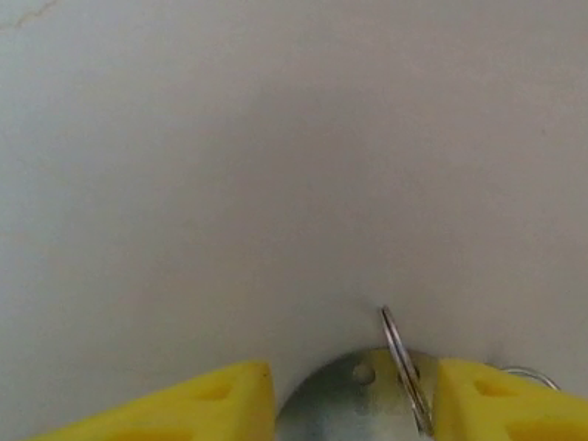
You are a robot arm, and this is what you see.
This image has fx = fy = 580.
**What's the camera's distance to the spot at pixel column 149, row 384?**
11.2 cm

**Between the spot at pixel column 210, row 151 and the spot at pixel column 132, row 354, how far is it?**
4.0 cm

**I'd like to know the distance between the spot at pixel column 34, row 407 and the spot at pixel column 149, row 384.**
2.1 cm

**what is distance of the spot at pixel column 257, row 208 to the camera**
10.8 cm

**the depth at the spot at pixel column 34, row 407?**
11.2 cm

**In this picture, how far from the camera is the spot at pixel column 210, row 151?**
10.7 cm

